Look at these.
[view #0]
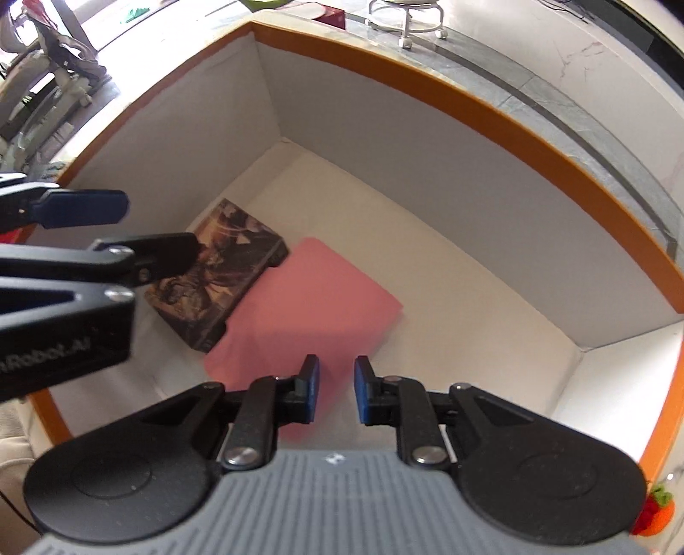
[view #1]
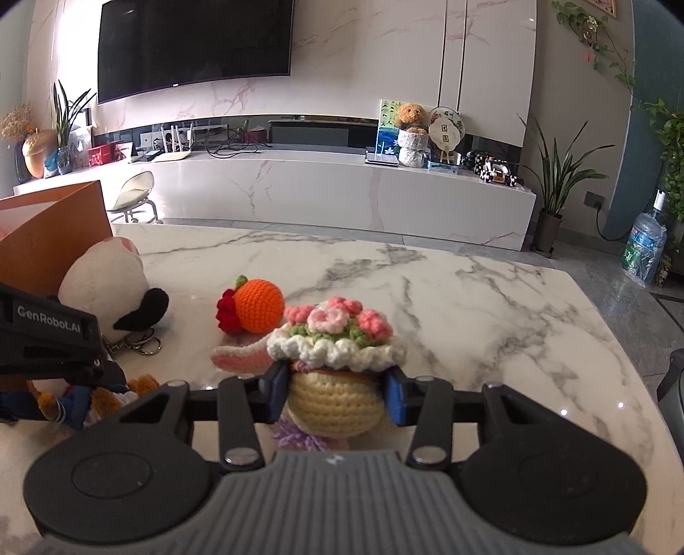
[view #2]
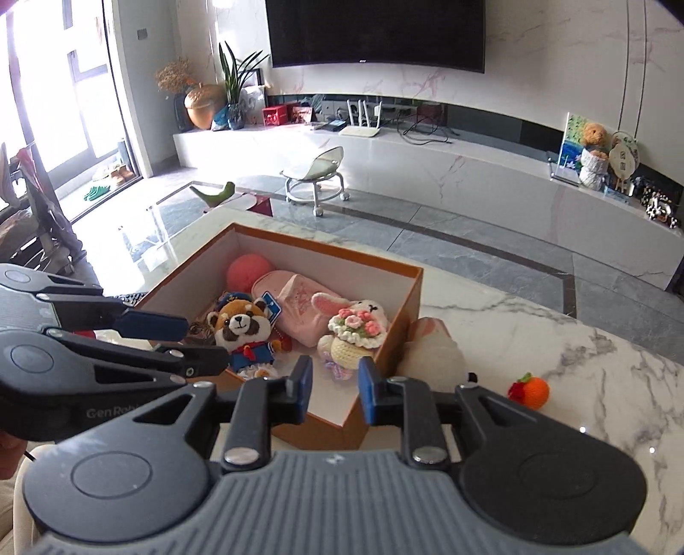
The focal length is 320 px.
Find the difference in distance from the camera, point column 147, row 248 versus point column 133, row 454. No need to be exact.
141 centimetres
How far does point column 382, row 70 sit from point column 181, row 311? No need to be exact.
159 centimetres
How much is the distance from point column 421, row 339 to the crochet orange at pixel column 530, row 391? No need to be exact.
15 centimetres
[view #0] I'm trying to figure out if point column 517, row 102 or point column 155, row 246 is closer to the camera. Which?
point column 155, row 246
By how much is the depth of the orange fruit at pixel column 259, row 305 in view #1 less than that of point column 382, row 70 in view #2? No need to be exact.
116 centimetres
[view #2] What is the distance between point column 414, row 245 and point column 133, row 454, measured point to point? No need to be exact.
129 centimetres
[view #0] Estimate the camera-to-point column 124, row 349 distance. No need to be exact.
8 centimetres
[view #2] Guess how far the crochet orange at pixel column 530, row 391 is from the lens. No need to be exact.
31 centimetres
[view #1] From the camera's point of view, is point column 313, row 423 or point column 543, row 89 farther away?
point column 543, row 89
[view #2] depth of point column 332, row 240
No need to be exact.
62 centimetres
